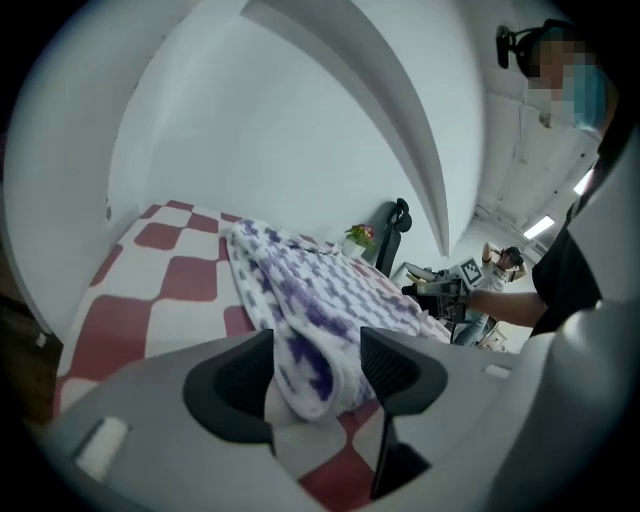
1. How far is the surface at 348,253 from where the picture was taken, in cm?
Around 58.1 cm.
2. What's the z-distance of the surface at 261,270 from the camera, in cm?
Around 23.1 cm.
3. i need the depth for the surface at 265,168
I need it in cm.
Around 41.7 cm.
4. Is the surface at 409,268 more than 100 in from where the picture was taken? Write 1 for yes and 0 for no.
0
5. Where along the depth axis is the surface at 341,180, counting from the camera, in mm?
Around 592 mm.
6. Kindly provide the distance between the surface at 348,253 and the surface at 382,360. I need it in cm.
Around 50.9 cm.
